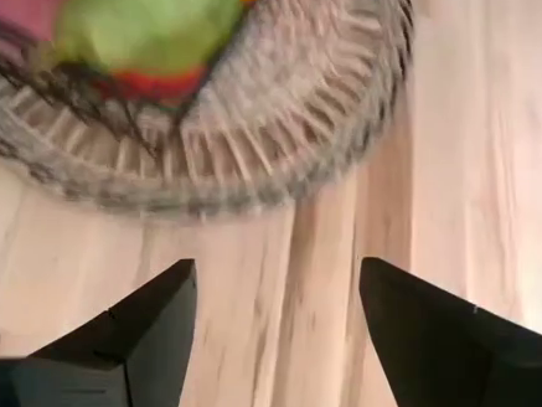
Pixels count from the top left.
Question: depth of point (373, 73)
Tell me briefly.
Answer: Estimated at 32.0cm.

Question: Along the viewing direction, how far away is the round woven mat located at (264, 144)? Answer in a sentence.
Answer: It's 28.6cm away.

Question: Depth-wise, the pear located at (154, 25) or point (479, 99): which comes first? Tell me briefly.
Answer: Should be the pear located at (154, 25).

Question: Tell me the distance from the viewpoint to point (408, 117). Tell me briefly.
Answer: Somewhere near 32.4cm.

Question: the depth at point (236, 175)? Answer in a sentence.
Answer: I'd say 27.5cm.

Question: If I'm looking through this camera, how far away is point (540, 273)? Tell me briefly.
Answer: Close to 30.7cm.

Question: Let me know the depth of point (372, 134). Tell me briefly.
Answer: Close to 30.5cm.

